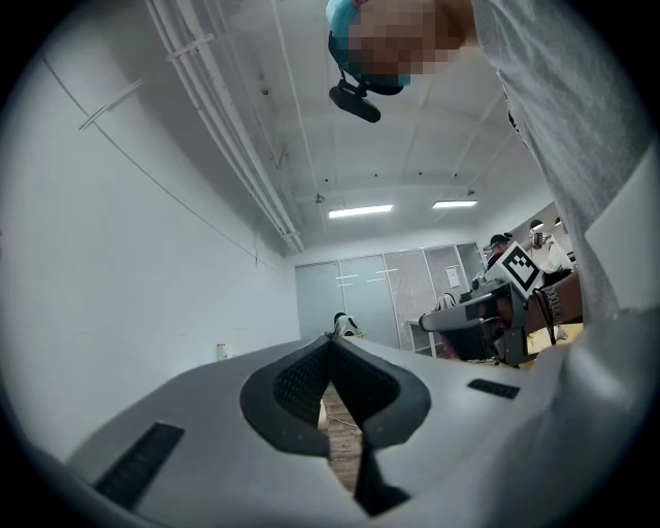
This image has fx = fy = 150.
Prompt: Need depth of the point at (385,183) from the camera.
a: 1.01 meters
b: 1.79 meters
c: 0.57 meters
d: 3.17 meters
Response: d

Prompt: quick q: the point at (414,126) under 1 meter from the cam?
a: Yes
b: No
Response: b

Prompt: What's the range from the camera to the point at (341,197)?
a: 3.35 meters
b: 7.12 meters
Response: a

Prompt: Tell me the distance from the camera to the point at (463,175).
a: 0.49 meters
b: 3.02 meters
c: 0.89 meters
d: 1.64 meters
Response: b

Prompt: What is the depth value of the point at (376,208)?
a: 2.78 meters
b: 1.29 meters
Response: a

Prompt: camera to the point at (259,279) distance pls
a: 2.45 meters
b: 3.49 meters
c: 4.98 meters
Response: a

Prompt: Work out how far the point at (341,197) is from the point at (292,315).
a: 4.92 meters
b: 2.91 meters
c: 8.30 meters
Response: b

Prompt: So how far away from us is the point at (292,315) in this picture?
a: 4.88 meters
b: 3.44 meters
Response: b

